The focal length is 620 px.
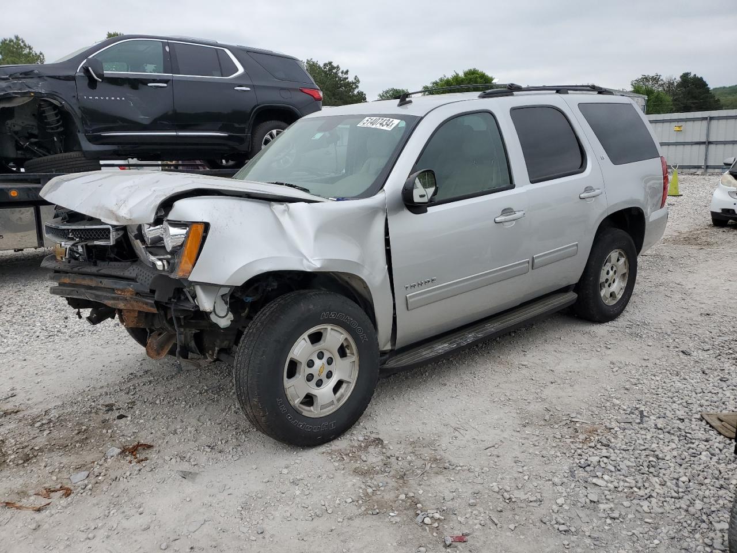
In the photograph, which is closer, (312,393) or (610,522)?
(610,522)

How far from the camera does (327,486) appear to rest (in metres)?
3.00

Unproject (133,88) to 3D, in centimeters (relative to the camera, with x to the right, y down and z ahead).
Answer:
(-289, -232, 761)

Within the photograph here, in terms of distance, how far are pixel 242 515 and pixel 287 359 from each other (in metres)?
0.75

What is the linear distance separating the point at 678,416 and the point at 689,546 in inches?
47.5

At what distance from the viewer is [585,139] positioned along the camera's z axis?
483cm

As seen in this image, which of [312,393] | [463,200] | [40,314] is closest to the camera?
[312,393]

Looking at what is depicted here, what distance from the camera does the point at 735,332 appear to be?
16.3 feet

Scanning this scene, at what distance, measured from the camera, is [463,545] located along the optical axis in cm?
257

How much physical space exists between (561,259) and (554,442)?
1.66 meters

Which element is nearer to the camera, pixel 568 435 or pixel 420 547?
pixel 420 547

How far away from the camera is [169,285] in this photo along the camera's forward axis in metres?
2.91

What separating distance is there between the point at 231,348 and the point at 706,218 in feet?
35.2

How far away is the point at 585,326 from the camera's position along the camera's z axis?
5215 millimetres

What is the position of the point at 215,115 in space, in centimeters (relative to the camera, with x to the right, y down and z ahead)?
(-204, -214, 823)

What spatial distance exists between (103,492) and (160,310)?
92 centimetres

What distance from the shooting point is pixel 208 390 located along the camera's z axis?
4082mm

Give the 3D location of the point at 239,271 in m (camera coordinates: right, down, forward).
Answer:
(-0.60, -0.02, 2.88)

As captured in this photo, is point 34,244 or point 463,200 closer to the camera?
point 463,200

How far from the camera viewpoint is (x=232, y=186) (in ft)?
9.87

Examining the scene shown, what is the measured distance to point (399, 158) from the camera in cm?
362

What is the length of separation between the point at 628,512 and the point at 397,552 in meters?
1.06

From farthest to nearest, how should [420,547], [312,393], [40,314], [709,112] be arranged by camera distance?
[709,112], [40,314], [312,393], [420,547]
